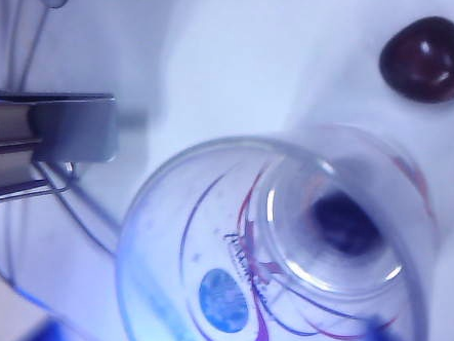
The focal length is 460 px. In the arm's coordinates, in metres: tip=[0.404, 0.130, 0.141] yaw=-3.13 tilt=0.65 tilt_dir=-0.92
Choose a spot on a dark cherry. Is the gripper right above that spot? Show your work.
Dark cherry: pixel (345, 224)
Where the gripper would land: (342, 221)
Error right in the picture ≈ 0.001 m
Error up in the picture ≈ -0.001 m
Picture right, in the arm's axes = (cos(yaw), sin(yaw)) = (cos(-3.13), sin(-3.13)) = (-1.000, -0.012)
Picture up, in the arm's axes = (-sin(yaw), cos(yaw)) = (0.012, -1.000)
Move = error right × picture right + error up × picture up = 0.001 × (-1.000, -0.012) + (-0.001) × (0.012, -1.000) = (-0.001, 0.001) m
New position = tip + move = (0.404, 0.130) + (-0.001, 0.001) = (0.403, 0.131) m
Length of the move = √((-0.001)² + 0.001²) = 0.001 m
Lined up (within 0.02 m)? 0.001 < 0.02, so yes
